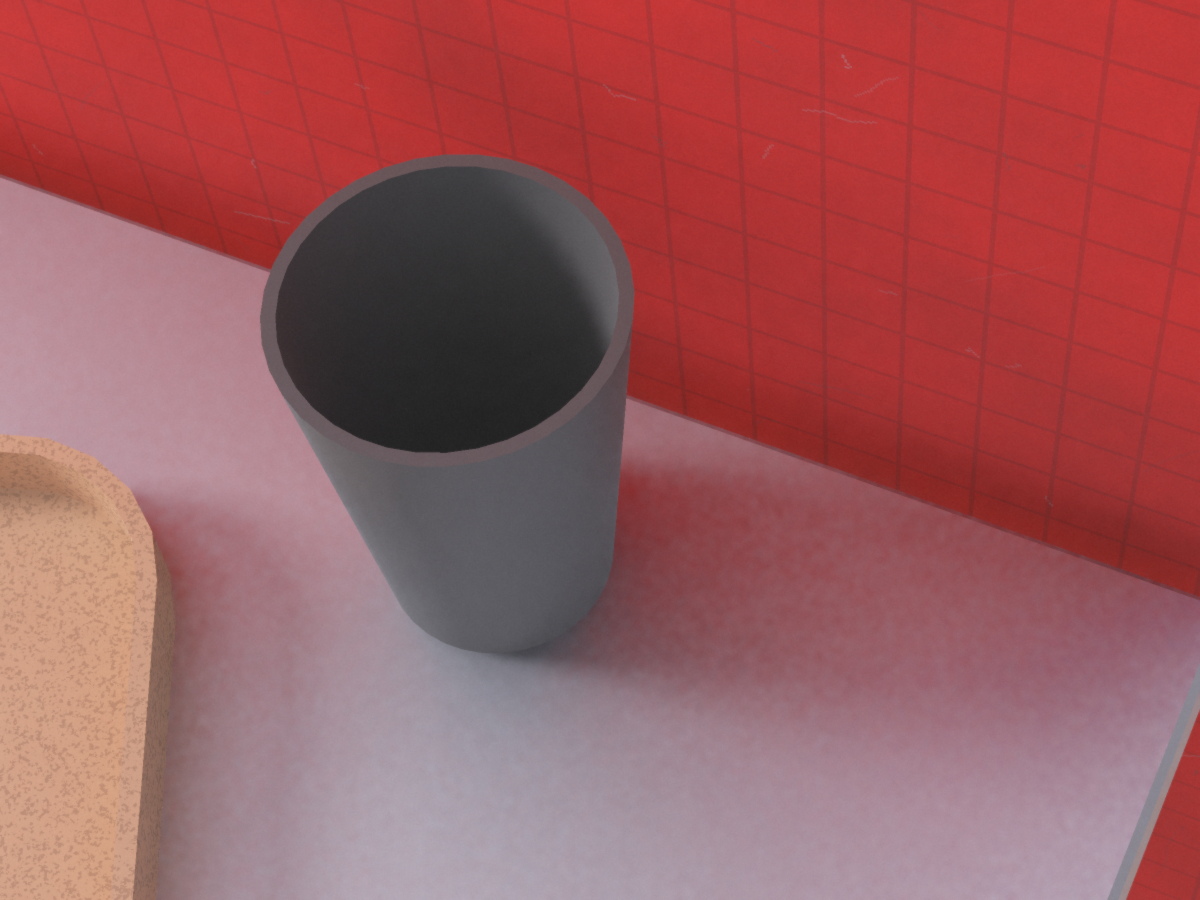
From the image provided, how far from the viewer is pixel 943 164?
53.9cm

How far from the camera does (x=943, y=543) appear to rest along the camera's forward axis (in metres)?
0.610

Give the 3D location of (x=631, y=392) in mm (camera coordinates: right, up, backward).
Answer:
(8, 14, -670)

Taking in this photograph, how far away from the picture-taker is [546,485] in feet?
1.755

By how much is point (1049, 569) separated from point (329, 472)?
0.538 feet

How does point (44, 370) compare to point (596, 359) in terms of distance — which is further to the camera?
point (44, 370)

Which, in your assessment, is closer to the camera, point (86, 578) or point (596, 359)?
point (596, 359)

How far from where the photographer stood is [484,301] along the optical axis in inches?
22.95

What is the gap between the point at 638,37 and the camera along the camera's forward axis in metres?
0.548

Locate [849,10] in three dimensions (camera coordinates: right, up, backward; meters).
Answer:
(0.046, 0.081, -0.512)

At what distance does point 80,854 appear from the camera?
1.915 ft

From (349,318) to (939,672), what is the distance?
0.147 meters

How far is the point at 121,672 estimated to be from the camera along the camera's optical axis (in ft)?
1.986

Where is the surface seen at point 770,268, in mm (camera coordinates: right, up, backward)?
(37, 39, -597)

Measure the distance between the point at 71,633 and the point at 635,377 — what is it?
14.7 cm

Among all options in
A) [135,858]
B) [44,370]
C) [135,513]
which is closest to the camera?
[135,858]

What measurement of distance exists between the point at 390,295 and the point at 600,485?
0.061 m

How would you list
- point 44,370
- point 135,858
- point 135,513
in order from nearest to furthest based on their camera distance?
point 135,858 → point 135,513 → point 44,370

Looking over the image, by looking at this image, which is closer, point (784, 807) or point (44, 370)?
point (784, 807)

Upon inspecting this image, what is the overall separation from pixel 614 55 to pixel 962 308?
3.56 inches

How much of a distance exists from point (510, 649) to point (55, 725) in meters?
0.100

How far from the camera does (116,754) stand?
0.595m

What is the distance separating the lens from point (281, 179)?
0.658 metres
